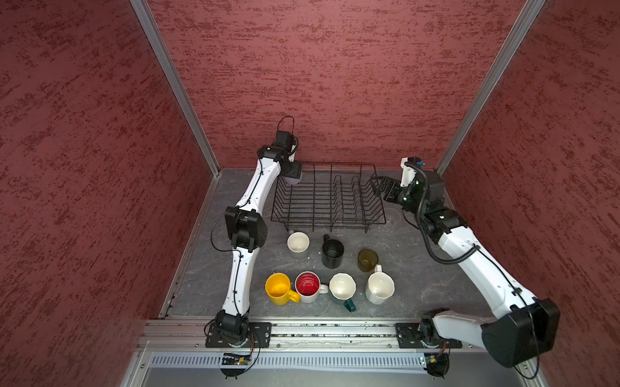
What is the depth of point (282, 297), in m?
0.745
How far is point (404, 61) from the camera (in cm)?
85.0
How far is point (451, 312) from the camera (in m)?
0.624
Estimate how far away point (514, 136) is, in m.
0.810
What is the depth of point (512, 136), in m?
0.817
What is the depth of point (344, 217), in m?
1.026
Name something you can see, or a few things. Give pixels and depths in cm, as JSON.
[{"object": "white mug green handle", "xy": [343, 286], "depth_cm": 82.5}, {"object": "black mug", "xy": [332, 250], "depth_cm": 91.3}, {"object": "yellow mug", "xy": [278, 285], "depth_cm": 84.0}, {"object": "aluminium front rail", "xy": [287, 333], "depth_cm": 76.5}, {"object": "white mug red inside", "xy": [308, 285], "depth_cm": 85.6}, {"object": "white mug grey outside", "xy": [297, 241], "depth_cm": 90.9}]
